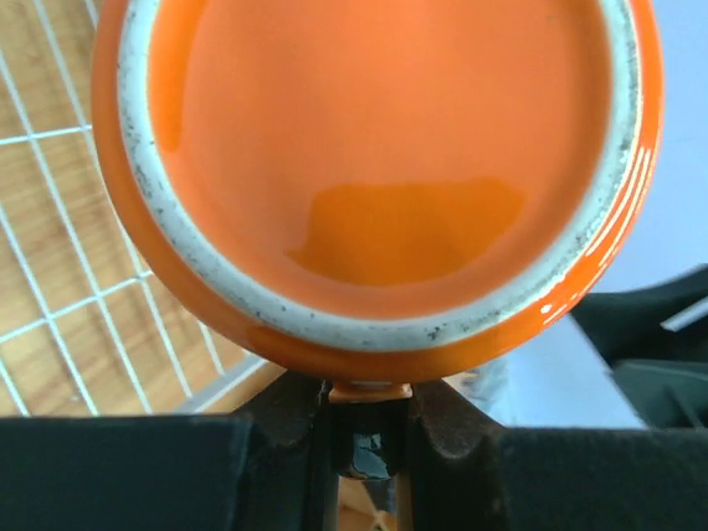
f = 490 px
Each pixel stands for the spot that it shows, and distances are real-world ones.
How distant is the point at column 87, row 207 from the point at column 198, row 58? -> Somewhere around 252 millimetres.
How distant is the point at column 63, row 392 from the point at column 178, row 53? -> Somewhere around 269 millimetres.
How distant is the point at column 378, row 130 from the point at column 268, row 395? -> Somewhere around 52 millimetres.
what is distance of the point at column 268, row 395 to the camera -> The point at column 268, row 395 sits about 90 millimetres away.
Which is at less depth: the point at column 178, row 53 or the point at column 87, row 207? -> The point at column 178, row 53 is nearer.
